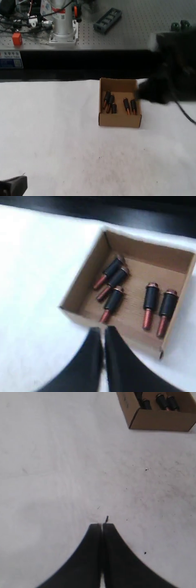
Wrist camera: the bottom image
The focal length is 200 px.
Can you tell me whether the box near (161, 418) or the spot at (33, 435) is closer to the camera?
The spot at (33, 435) is closer to the camera.
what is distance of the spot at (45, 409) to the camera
Approximately 36.3 cm.
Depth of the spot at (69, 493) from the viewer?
Looks like 29.2 cm.
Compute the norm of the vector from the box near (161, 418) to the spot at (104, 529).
They're about 36.5 cm apart.
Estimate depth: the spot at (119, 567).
Depth: 7.3 cm.
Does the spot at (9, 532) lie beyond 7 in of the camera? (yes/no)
yes
